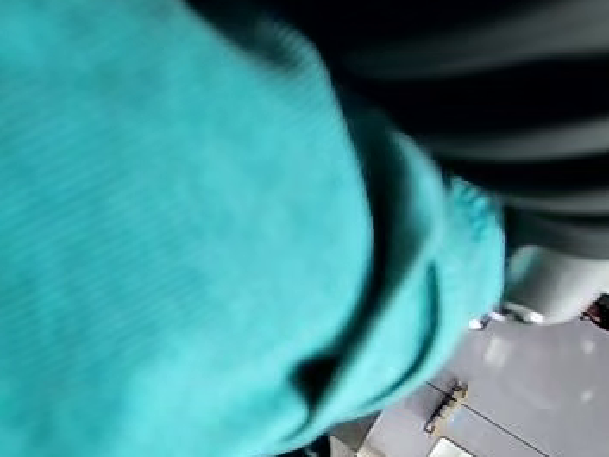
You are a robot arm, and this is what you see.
**Question:** By how much does the camera's distance to pixel [565, 57] exceed its distance to pixel [38, 150]?
**Answer:** 26 mm.

**Question:** Find the distance between pixel [142, 326] and the camera.
**Answer:** Its depth is about 53 mm.

**Question:** What distance separates pixel [38, 150] from pixel [313, 45]?
**Answer:** About 38 mm apart.

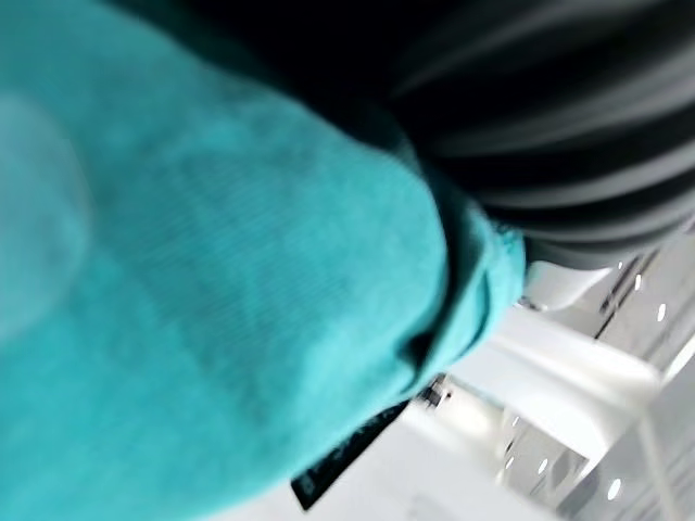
**Question:** Find the distance between pixel [311, 103] and the camera.
**Answer:** Its depth is about 61 mm.

**Question:** What distance separates pixel [646, 24] from pixel [311, 103]?
**Answer:** About 54 mm apart.

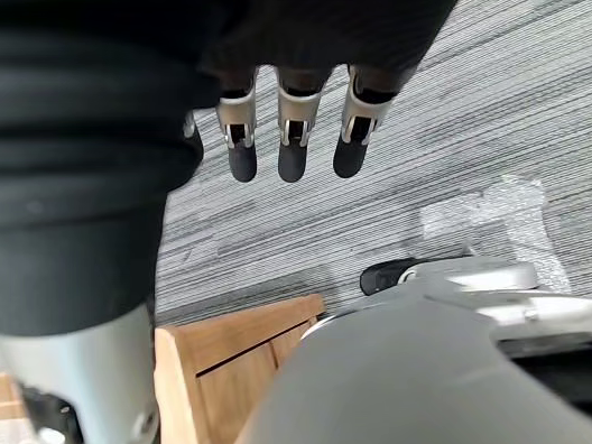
**Question:** Find the distance between pixel [335, 18] and the camera.
**Answer:** Its depth is about 65 mm.

**Question:** What distance separates pixel [210, 267] from pixel [326, 397]?
**Answer:** About 713 mm apart.

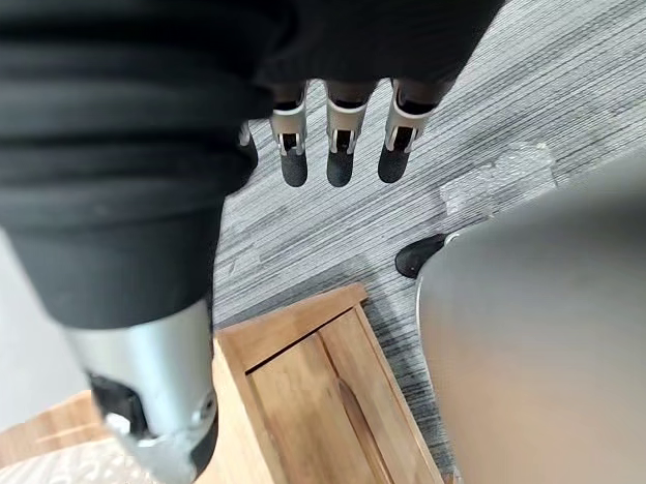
**Question:** Find the distance between pixel [290, 216] and the camera.
**Answer:** Its depth is about 737 mm.

**Question:** What distance separates pixel [366, 335] from pixel [637, 93]?
**Answer:** About 607 mm apart.

